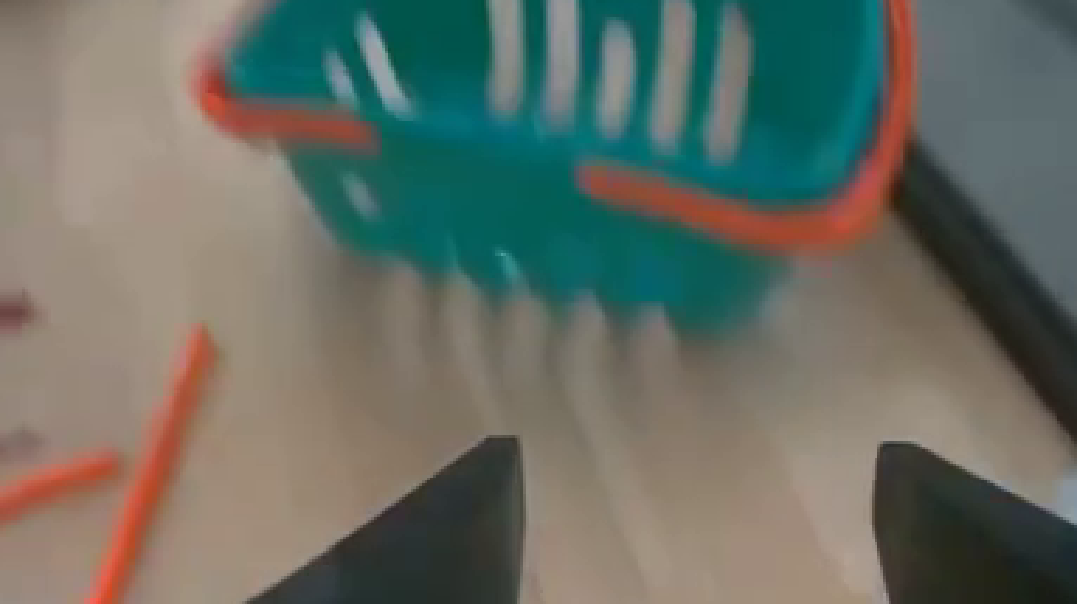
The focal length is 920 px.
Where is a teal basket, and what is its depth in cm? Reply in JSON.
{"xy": [572, 77], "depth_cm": 42.2}
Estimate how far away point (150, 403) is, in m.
0.337
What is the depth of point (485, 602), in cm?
9.0
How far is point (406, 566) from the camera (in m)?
0.074
